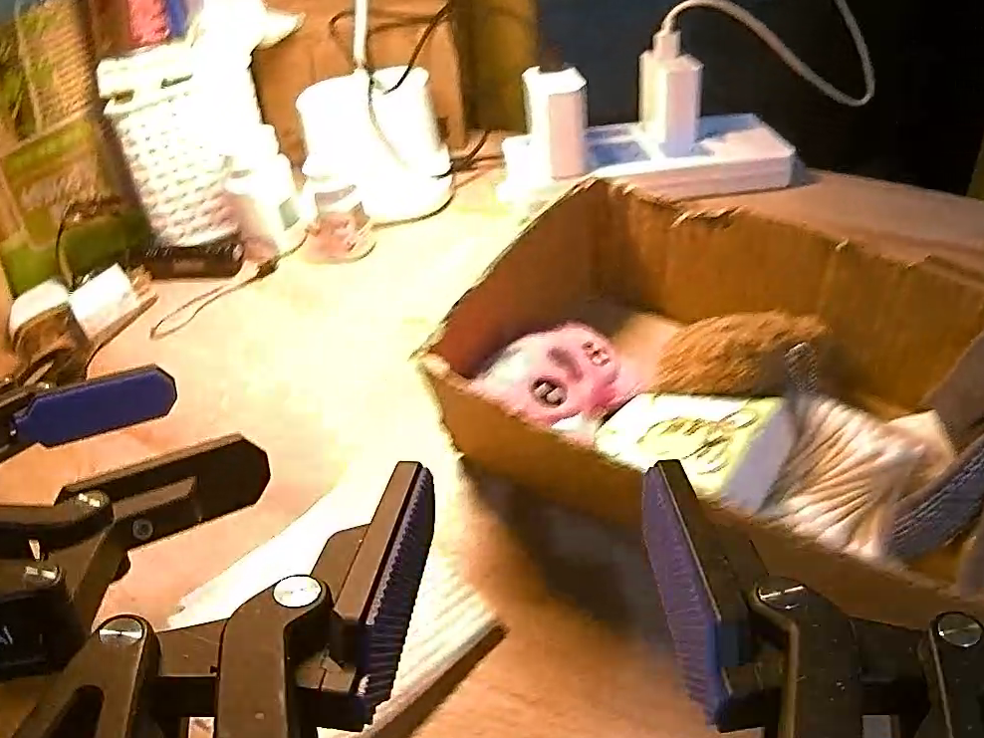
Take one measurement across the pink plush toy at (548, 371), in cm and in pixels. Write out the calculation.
Real span ≈ 4.1 cm
Edges: (519, 340), (597, 421)
Apparent span = √((597 - 519)² + (421 - 340)²) = 112 px
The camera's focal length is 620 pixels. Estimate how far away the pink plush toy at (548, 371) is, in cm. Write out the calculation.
Distance = focal length · real span / apparent span = 620 · 4.1 / 112 = 22.7 cm
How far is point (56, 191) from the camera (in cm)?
31.3
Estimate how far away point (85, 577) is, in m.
0.082
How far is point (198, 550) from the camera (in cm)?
20.8
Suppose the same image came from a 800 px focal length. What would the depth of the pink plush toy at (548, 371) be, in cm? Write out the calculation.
Distance = focal length · real span / apparent span = 800 · 4.1 / 112 = 29.3 cm
